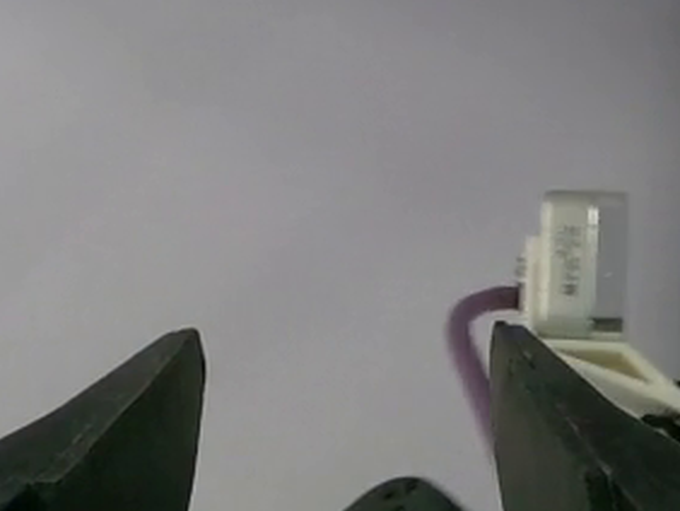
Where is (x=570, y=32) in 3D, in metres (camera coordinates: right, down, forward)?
(0.189, -0.183, 0.770)

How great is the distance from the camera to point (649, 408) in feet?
0.781

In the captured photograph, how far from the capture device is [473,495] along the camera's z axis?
0.707m

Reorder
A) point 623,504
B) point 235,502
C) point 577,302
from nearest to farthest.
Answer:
point 623,504 → point 577,302 → point 235,502

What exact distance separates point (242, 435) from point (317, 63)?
0.289m

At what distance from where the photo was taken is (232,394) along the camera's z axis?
2.315 ft

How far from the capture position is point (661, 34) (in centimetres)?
77.8

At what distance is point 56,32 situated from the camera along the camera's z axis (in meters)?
0.728

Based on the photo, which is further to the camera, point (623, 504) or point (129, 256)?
point (129, 256)

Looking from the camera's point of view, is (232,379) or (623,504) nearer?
(623,504)

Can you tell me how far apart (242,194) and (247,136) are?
4.5 centimetres

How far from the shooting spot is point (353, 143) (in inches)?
29.14

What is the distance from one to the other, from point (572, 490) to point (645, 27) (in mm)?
760

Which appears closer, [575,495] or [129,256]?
[575,495]

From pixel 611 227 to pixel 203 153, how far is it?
1.669ft

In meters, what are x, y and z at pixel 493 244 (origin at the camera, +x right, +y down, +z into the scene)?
(0.119, -0.009, 0.738)

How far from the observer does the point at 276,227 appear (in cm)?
72.5

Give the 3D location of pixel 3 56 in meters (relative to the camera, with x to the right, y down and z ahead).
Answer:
(-0.252, -0.150, 0.720)

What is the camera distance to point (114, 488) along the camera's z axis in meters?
0.097

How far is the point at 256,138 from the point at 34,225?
17.5 centimetres

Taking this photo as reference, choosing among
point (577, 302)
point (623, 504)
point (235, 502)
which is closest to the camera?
point (623, 504)

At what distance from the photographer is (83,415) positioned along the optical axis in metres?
0.110

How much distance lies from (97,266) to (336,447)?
0.219 meters
